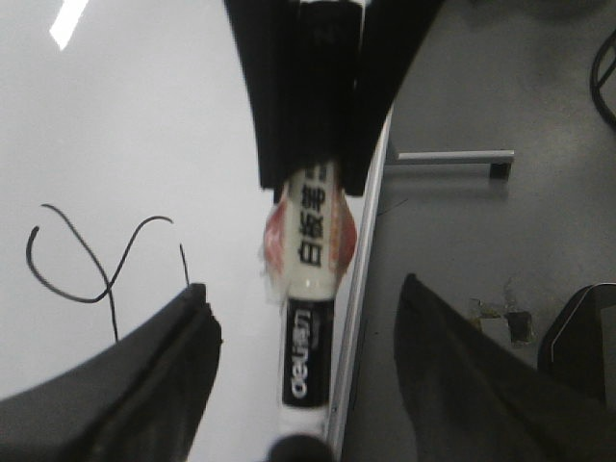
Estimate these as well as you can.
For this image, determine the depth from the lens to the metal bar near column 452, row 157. 1.37 metres
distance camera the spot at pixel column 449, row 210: 1.32 metres
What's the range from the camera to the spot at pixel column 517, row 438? 0.07 metres
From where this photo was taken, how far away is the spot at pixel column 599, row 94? 1.34 metres
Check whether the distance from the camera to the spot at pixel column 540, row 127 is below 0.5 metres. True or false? False
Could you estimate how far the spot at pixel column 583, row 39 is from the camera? 1.46 metres
